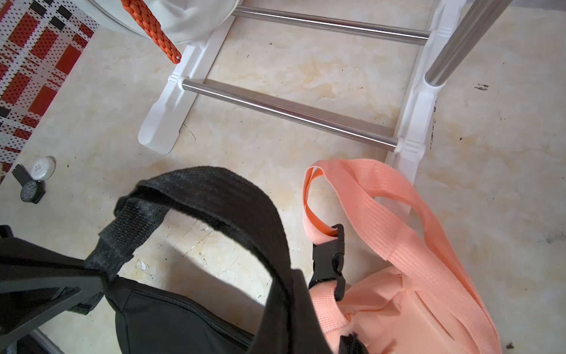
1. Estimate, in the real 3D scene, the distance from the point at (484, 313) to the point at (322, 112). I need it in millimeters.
Estimated: 275 mm.
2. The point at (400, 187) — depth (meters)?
Roughly 0.208 m from the viewpoint.
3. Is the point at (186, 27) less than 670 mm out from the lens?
Yes
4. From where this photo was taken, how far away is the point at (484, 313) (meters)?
Looks like 0.161 m.
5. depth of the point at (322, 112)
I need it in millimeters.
It's about 322 mm away.
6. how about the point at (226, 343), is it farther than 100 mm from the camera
Yes
